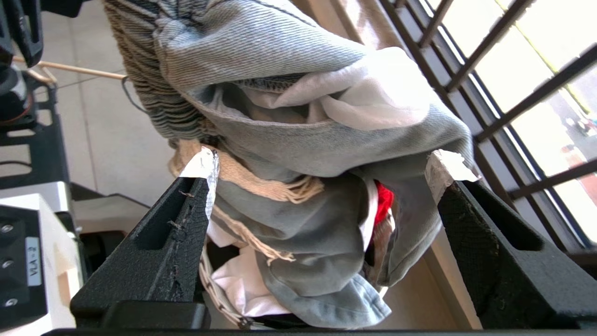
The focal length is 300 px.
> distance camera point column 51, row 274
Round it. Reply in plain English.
Along the camera's viewing axis, point column 51, row 274 is 11 in out.
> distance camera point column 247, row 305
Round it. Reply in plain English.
Along the camera's viewing axis, point column 247, row 305 is 19 in out.
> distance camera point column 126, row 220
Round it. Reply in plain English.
Along the camera's viewing axis, point column 126, row 220 is 25 in out.
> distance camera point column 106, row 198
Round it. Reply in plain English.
Along the camera's viewing axis, point column 106, row 198 is 27 in out.
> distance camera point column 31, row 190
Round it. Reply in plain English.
Along the camera's viewing axis, point column 31, row 190 is 18 in out.
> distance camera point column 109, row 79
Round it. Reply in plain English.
Along the camera's viewing axis, point column 109, row 79 is 42 in out.
